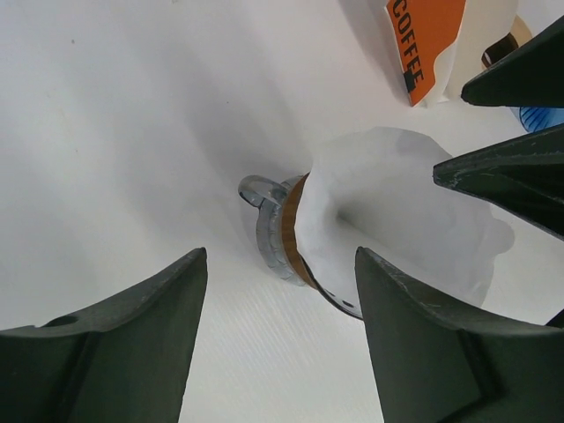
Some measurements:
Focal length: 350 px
- If I'm looking through this camera, how far away is the spot at (327, 360)? Measure in cm. Just the number.
= 35.3
- How far does the camera sit from the spot at (443, 312)? Measure in cm. Just the number.
= 7.9
- Compare the depth of the spot at (379, 282) and the spot at (89, 370); which is closer to the camera?
= spot at (89, 370)
- From where the camera sits, does the spot at (391, 381) lie nearer than the spot at (77, 277)?
= yes
- What's the distance to the spot at (382, 187) from the camera position? Measure in cm. Just the number.
= 21.8
